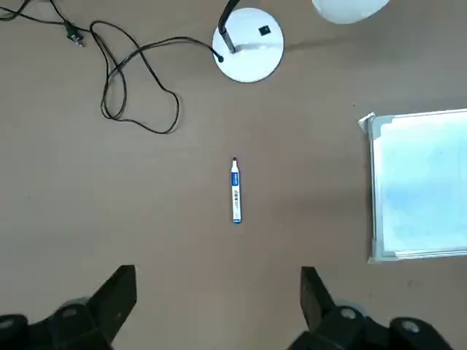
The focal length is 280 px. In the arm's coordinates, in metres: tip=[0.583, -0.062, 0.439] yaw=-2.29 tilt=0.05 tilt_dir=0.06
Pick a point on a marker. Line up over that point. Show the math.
Marker: at (234, 173)
Where the gripper would land: (242, 184)
Offset right in the image: about -0.014 m
Offset up in the image: about 0.024 m
Image right, in the arm's axes = (cos(yaw), sin(yaw)) = (cos(-2.29), sin(-2.29)) = (-0.659, -0.752)
Image up, in the arm's axes = (-sin(yaw), cos(yaw)) = (0.752, -0.659)
Move = offset right * image right + offset up * image up = -0.014 * (-0.659, -0.752) + 0.024 * (0.752, -0.659) = (0.027, -0.005) m
Goal = tip + move = (0.583, -0.062) + (0.027, -0.005) = (0.610, -0.067) m
Distance to move = sqrt(0.027^2 + (-0.005)^2) = 0.027 m
Lined up before the move (within 0.02 m)? 0.027 >= 0.02, so no
